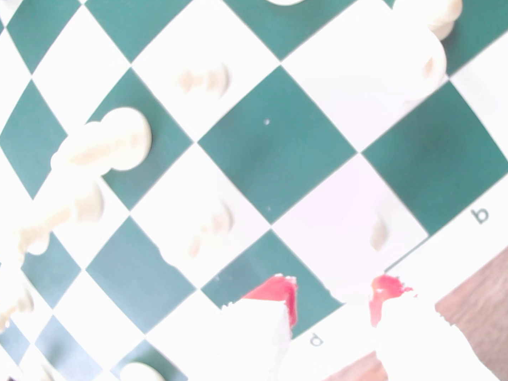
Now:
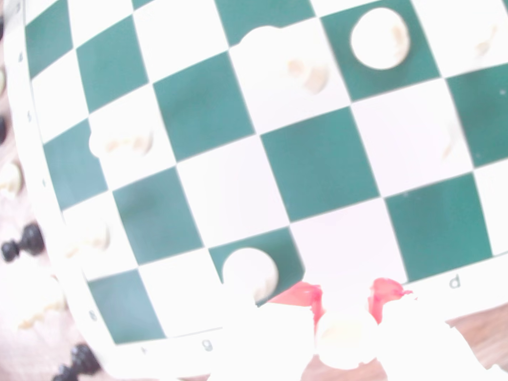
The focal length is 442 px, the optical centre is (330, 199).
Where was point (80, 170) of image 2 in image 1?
[9, 330]
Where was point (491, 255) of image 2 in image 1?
[340, 300]
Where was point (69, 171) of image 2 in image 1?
[4, 333]
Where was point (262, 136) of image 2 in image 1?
[87, 268]
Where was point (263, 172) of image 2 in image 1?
[102, 297]
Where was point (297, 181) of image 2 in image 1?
[128, 296]
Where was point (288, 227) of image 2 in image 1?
[143, 335]
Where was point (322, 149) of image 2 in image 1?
[130, 262]
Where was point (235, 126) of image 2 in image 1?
[67, 266]
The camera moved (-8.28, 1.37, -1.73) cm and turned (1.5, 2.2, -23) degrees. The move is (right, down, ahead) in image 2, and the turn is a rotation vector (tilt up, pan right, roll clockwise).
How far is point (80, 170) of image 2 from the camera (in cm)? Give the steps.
Same point in image 1: (9, 330)
Lens distortion: too large to triangulate
Depth by eye ≈ 17.1 cm
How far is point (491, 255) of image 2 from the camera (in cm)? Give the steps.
Same point in image 1: (340, 300)
Lens distortion: too large to triangulate
Depth by eye ≈ 16.8 cm
